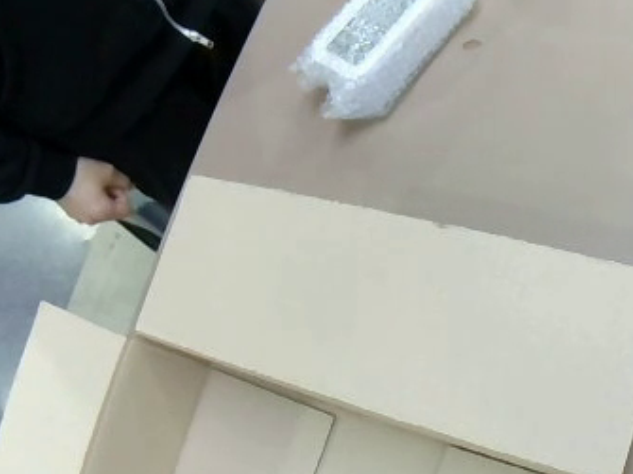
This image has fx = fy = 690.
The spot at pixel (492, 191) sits 21 inches from the camera.
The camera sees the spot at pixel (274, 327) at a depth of 17 inches.
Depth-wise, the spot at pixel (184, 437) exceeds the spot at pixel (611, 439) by 9 inches.
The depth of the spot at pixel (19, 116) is 28 inches.
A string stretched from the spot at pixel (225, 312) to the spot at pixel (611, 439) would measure 10 inches.
